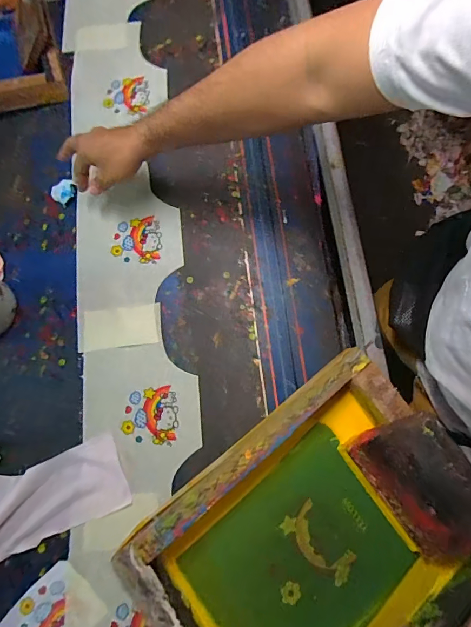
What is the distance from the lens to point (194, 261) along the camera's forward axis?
58.0 cm

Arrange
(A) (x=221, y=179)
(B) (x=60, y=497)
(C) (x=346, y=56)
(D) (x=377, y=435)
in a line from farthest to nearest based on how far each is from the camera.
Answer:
(A) (x=221, y=179) → (B) (x=60, y=497) → (D) (x=377, y=435) → (C) (x=346, y=56)

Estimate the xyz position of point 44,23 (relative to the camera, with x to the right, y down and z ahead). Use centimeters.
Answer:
(-31.3, -48.7, 59.1)

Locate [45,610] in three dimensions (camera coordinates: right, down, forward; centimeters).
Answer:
(-23.8, 37.1, 53.1)

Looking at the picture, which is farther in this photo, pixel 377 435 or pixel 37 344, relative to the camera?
pixel 37 344

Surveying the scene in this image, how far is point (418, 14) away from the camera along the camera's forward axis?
208 millimetres

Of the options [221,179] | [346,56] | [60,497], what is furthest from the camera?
[221,179]

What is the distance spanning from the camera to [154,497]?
1.752 ft

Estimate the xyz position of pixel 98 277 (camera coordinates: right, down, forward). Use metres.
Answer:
(-0.210, -0.064, 0.590)

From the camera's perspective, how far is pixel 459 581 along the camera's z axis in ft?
1.127

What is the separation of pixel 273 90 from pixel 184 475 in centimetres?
48.9

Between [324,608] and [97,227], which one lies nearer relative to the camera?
[324,608]

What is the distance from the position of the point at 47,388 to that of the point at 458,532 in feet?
1.754

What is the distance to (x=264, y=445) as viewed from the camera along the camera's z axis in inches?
13.29

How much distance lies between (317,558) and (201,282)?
0.373 metres

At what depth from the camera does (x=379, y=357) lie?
21.65 inches

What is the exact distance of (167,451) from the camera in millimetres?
543

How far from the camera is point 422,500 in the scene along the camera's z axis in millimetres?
328

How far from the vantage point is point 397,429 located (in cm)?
31.8

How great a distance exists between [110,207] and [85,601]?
54.4cm

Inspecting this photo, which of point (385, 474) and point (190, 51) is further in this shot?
point (190, 51)

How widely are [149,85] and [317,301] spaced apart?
48.3 centimetres

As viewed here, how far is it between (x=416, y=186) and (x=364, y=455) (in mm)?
1428
